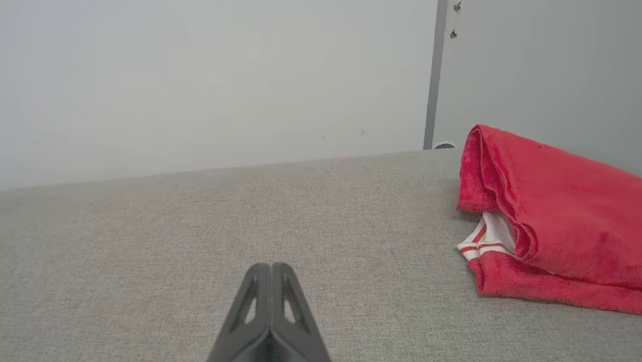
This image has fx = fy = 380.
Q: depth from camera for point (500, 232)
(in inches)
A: roughly 11.2 in
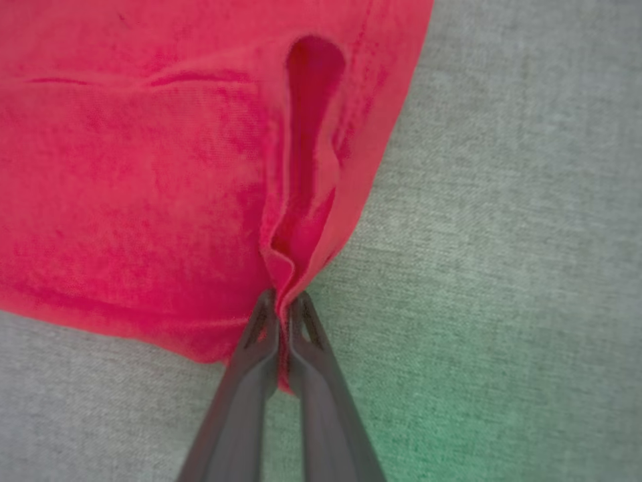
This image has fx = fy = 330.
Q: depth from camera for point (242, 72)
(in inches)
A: roughly 3.6 in
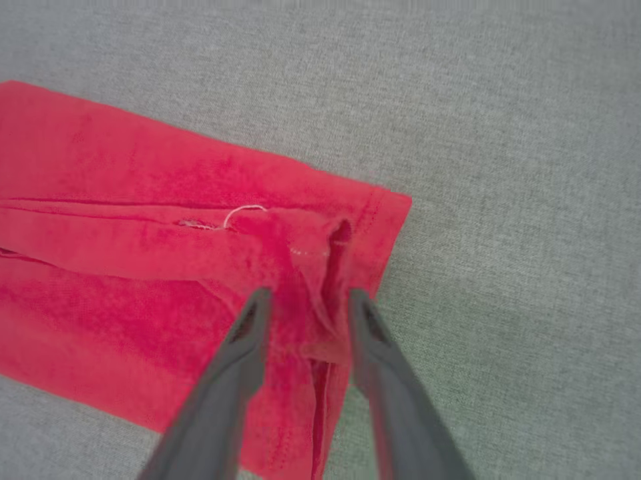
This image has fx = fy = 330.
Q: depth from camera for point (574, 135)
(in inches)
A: roughly 6.4 in
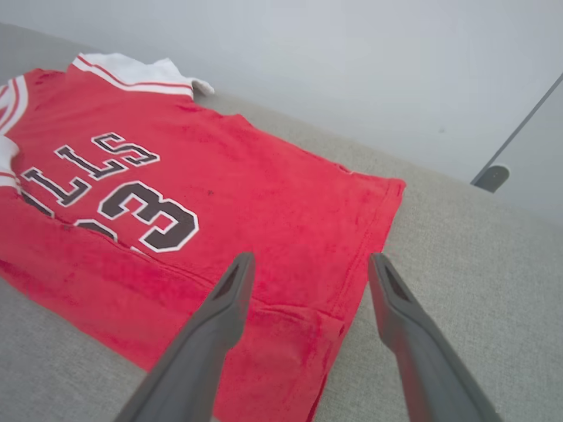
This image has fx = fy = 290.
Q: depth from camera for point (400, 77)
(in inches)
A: roughly 17.4 in
